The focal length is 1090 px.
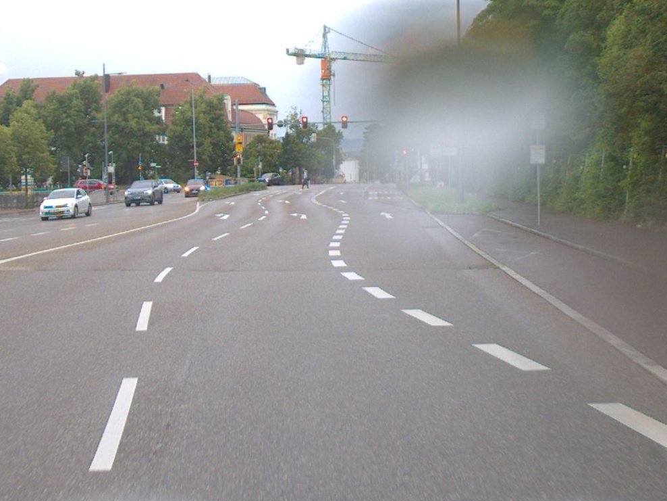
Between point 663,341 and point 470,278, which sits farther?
point 470,278

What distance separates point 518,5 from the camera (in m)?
44.7

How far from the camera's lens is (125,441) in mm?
6641

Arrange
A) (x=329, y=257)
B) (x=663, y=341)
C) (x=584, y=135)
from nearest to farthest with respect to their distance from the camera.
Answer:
(x=663, y=341)
(x=329, y=257)
(x=584, y=135)

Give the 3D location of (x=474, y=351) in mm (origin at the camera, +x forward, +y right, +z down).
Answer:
(9861, 1264, 861)

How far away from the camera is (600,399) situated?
7.77 meters

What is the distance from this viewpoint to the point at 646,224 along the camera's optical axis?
92.7 feet

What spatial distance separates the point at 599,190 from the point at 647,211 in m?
5.87

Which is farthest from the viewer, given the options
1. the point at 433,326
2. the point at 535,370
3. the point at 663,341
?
the point at 433,326

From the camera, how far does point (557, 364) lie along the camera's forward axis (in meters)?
9.26

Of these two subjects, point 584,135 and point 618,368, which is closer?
point 618,368

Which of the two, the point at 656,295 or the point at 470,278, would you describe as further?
the point at 470,278

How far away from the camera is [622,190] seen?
32.1 meters

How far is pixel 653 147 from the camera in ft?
96.0

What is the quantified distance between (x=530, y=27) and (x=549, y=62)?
3.49m

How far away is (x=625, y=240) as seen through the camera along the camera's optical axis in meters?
22.6

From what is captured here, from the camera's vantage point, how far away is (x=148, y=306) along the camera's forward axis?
1385 cm

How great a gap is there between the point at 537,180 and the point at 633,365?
4143cm

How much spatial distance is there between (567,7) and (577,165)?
6.45 meters

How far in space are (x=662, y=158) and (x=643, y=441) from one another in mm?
21755

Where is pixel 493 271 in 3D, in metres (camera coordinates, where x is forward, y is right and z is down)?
(18.53, 2.72, 0.33)

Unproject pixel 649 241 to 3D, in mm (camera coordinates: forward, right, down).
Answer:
(22067, 6405, -180)

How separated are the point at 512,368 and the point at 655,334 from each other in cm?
228
